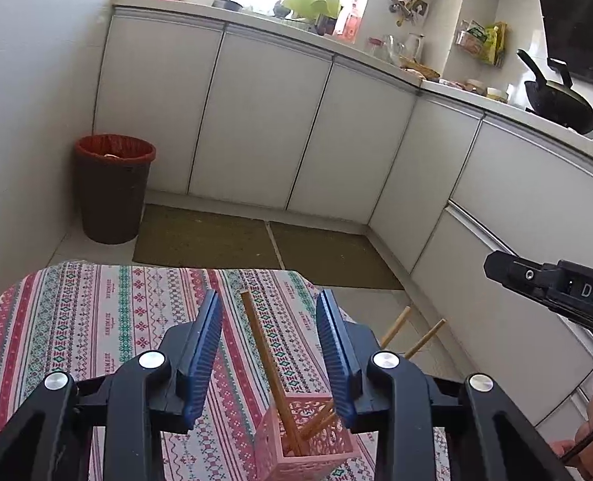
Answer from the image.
Operator: What depth does the camera see the spot at (437, 245) at?
[A] 196.5 centimetres
[B] 55.8 centimetres
[C] 104.7 centimetres
[D] 368.7 centimetres
Robot: [C]
Operator: between the spot at (406, 14) and the spot at (191, 202) which is further from camera
[A] the spot at (191, 202)
[B] the spot at (406, 14)
Robot: [B]
Operator: checking depth order, the spot at (488, 308) or the spot at (24, 75) nearer the camera?
[A] the spot at (488, 308)
[B] the spot at (24, 75)
Robot: [B]
Operator: What is the depth value of the spot at (225, 90)?
[A] 153.9 centimetres
[B] 236.9 centimetres
[C] 100.0 centimetres
[D] 364.6 centimetres
Robot: [C]
Operator: Could you estimate how far the spot at (483, 40) is from the camera?
[A] 786.2 centimetres
[B] 120.8 centimetres
[C] 421.1 centimetres
[D] 225.6 centimetres
Robot: [B]
